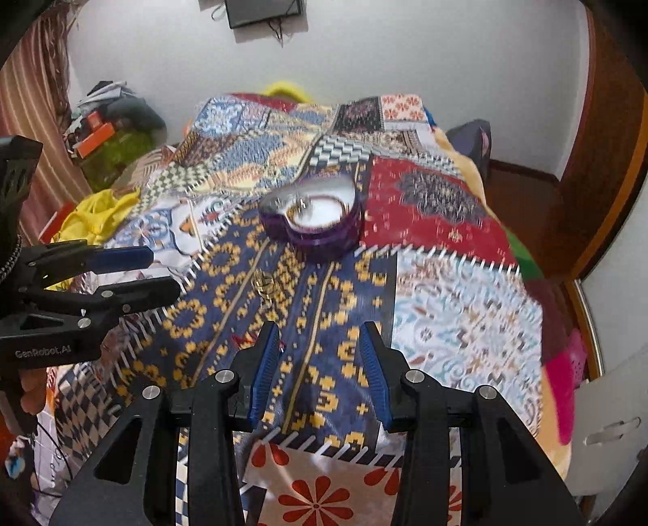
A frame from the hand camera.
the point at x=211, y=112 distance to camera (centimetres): 57.7
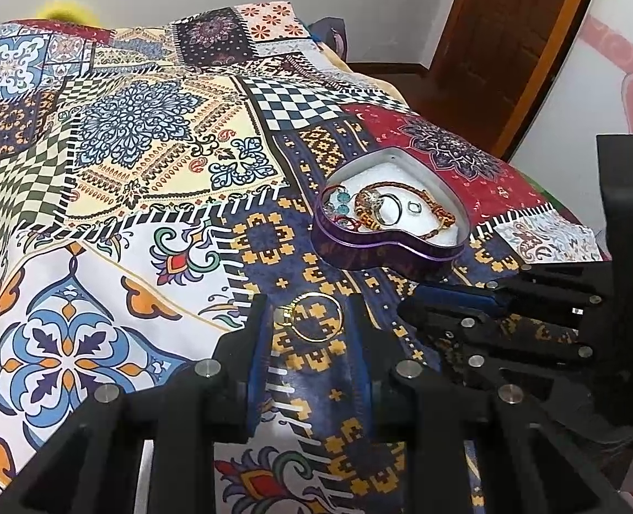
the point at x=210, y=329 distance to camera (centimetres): 17.3
